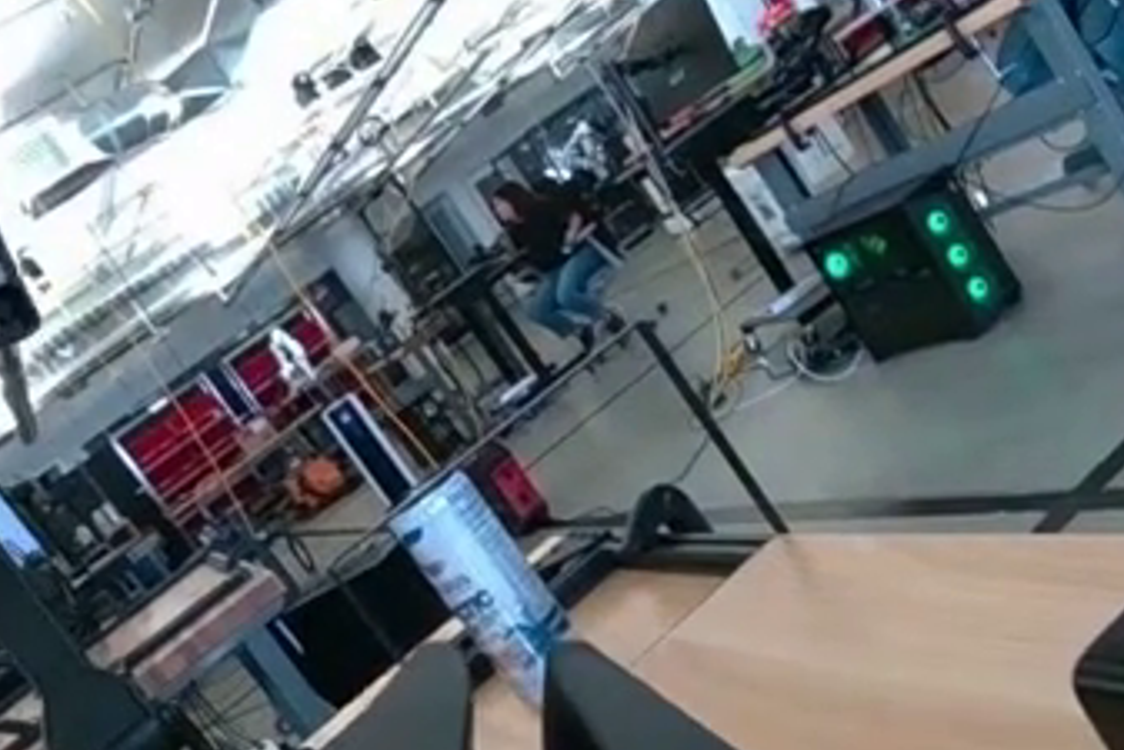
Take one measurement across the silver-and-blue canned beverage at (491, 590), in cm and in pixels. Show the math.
Physical size ~ 5.4 cm
Edge pixels: (458, 615), (528, 564)
Size in the image = sqrt((528 - 458)**2 + (615 - 564)**2) = 87 px
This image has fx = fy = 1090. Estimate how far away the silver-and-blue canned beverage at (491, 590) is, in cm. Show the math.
Depth = focal length * physical size / size in the image = 1090 * 5.4 / 87 = 67.7 cm
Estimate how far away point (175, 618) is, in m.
2.160
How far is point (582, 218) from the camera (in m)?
4.278
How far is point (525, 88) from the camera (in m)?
4.202
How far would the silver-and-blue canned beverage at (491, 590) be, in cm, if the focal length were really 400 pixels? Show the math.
Depth = focal length * physical size / size in the image = 400 * 5.4 / 87 = 24.8 cm
